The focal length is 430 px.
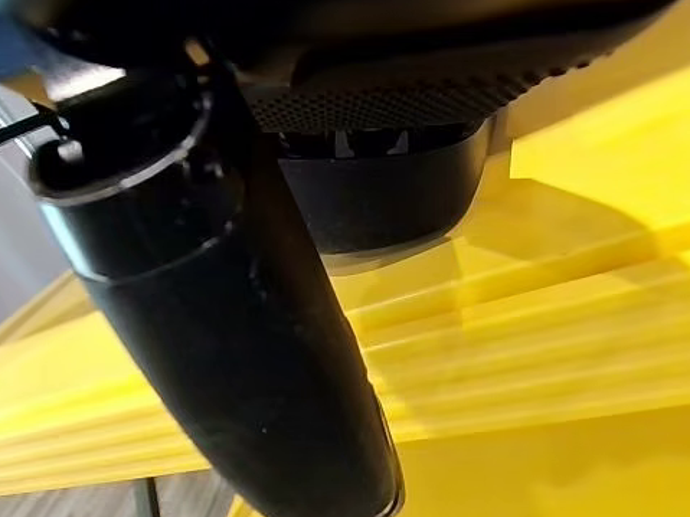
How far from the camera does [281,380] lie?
0.060 metres

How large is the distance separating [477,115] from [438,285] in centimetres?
4.8

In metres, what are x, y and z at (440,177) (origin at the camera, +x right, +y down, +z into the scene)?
(0.025, -0.021, 0.117)

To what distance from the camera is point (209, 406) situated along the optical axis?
0.201 ft

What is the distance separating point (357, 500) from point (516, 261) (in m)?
0.062

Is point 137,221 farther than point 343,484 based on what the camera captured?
No

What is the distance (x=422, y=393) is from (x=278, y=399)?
5.4 cm

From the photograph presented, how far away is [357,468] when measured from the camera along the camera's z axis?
0.070 metres

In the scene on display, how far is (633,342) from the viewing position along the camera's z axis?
0.095m

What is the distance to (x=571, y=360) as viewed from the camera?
0.324 ft

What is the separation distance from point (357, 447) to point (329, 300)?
2.6cm

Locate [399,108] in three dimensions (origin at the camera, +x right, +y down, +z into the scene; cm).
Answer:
(0.8, -2.1, 6.3)

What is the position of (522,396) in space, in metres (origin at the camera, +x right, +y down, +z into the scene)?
(0.042, 0.033, 0.102)

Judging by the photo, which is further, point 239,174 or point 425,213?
point 425,213

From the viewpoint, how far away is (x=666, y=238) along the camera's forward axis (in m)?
0.096

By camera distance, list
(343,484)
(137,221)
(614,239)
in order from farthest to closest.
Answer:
(614,239), (343,484), (137,221)

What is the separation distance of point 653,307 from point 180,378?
9.5 cm

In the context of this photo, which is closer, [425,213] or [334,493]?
[334,493]

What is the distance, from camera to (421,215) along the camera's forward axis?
12.1cm

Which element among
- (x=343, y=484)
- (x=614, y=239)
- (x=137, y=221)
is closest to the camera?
(x=137, y=221)

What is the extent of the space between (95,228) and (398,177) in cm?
8.0

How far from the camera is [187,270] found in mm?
52

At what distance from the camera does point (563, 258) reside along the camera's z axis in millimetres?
97
